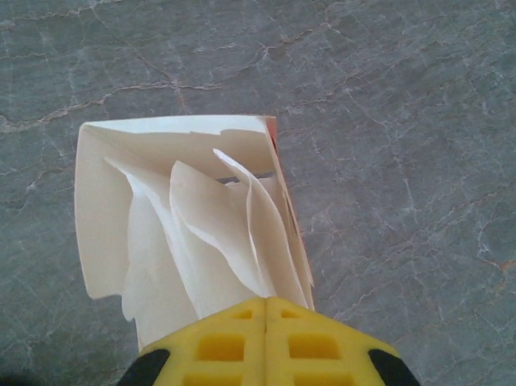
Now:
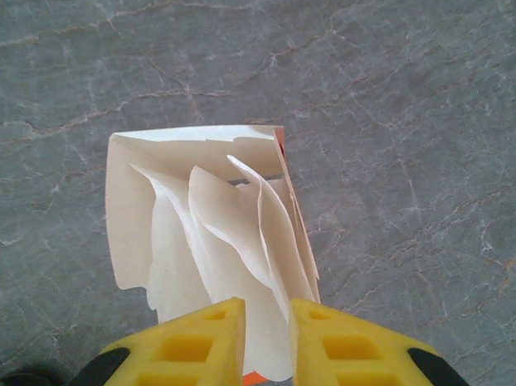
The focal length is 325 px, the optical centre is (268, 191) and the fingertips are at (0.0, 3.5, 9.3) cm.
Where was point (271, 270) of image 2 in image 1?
[260, 274]
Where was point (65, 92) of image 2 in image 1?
[43, 83]
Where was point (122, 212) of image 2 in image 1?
[93, 210]
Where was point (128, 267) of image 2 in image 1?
[100, 272]
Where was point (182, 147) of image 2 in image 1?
[163, 140]
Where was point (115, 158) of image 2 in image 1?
[86, 151]
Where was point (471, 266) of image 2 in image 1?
[468, 268]
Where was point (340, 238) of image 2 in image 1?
[334, 239]
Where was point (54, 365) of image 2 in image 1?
[27, 376]
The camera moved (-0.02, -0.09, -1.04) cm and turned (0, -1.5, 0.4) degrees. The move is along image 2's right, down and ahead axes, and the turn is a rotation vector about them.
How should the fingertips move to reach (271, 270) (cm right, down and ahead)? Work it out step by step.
Same point in image 1: (260, 274)
Lens distortion: small
With the camera's turn undone = (260, 274) rotated by (0, 1.5, -0.4) degrees = (269, 274)
Parallax in y = 274 − 270 = 4 px, too small to triangulate
Depth by eye ≈ 11.4 cm
Right of the camera = (x − centre x) × depth / focal length = (271 − 268) × 11.4 / 325 = 0.1 cm
Down from the camera = (y − centre y) × depth / focal length = (270 − 191) × 11.4 / 325 = 2.8 cm
From the fingertips = (right, down, depth) − fingertips = (0.1, 2.8, 11.4) − (0.0, 3.5, 9.3) = (0.1, -0.7, 2.1) cm
Would the fingertips close on that exact spot? no
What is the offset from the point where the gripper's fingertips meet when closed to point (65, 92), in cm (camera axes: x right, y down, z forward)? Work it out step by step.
Same point in image 1: (43, 83)
Lens distortion: small
With the camera's turn undone = (43, 83) rotated by (0, 1.5, -0.4) degrees = (55, 86)
Parallax in x = 55 − 65 = -10 px
Pixels from centre = 55 − 268 = -213 px
Depth = (focal length × move right − pixels from centre × move ahead) / parallax = (325 × (-0.02) − (-213) × (-1.04)) / (-10) = (-6.5 − 221.52) / (-10) = -228.02 / (-10) = 22.8 cm
Right of the camera ≈ -14.4 cm
Down from the camera ≈ -7.1 cm
From the fingertips = (right, down, depth) − fingertips = (-14.4, -7.1, 22.8) − (0.0, 3.5, 9.3) = (-14.4, -10.6, 13.5) cm
Would the fingertips close on that exact spot? no
